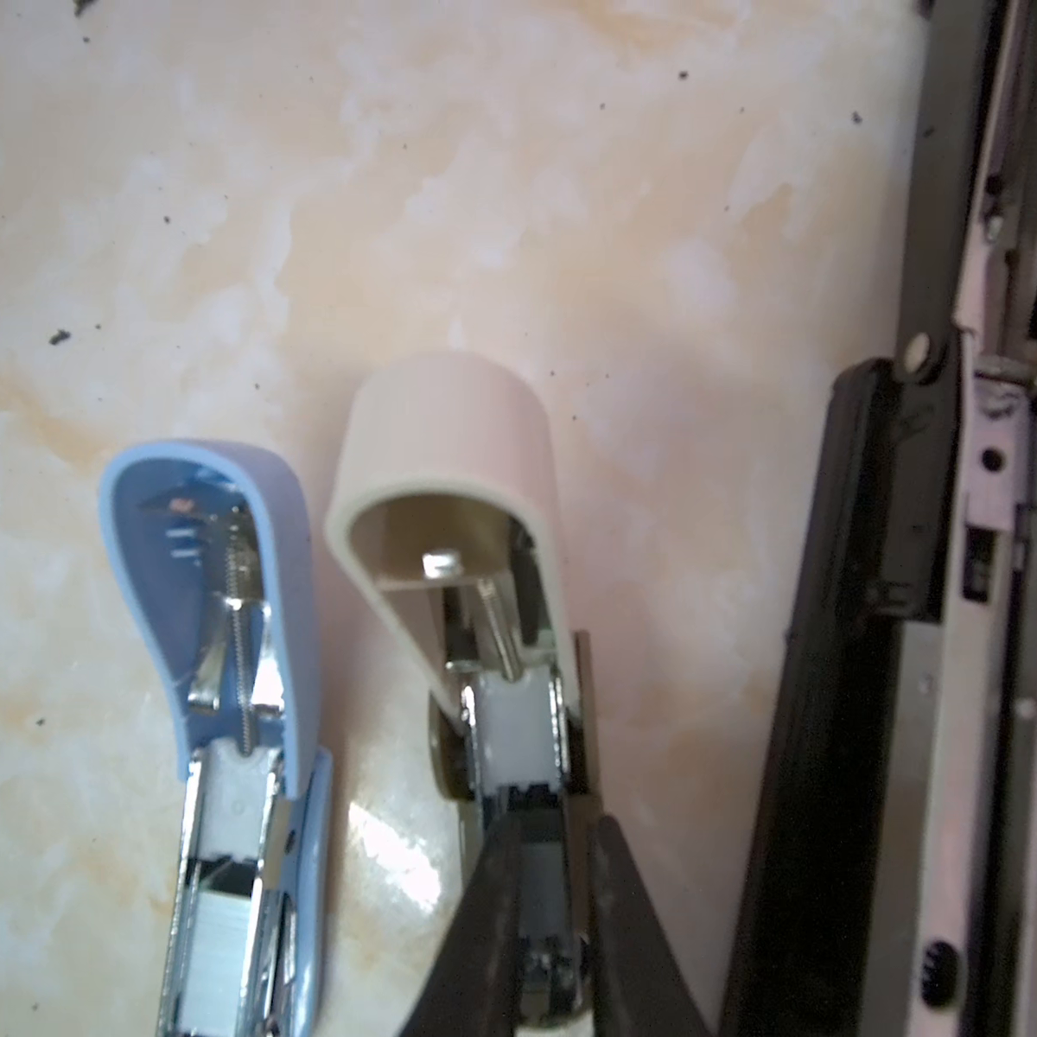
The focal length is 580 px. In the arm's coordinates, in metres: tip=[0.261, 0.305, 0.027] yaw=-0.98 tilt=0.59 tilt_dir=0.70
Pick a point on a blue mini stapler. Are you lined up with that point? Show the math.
Blue mini stapler: pixel (203, 505)
Going straight down, the gripper lands at: (546, 845)
Error right in the image ~ -0.051 m
Error up in the image ~ 0.051 m
Image right, in the arm's axes = (cos(yaw), sin(yaw)) = (cos(-0.98), sin(-0.98)) = (0.557, -0.830)
Image up, in the arm's axes = (-sin(yaw), cos(yaw)) = (0.830, 0.557)
Move = error right * image right + error up * image up = -0.051 * (0.557, -0.830) + 0.051 * (0.830, 0.557) = (0.014, 0.071) m
Goal = tip + move = (0.261, 0.305) + (0.014, 0.071) = (0.275, 0.376) m
Length of the move = sqrt(0.014**2 + 0.071**2) = 0.072 m
Lined up (within 0.02 m)? 0.072 >= 0.02, so no
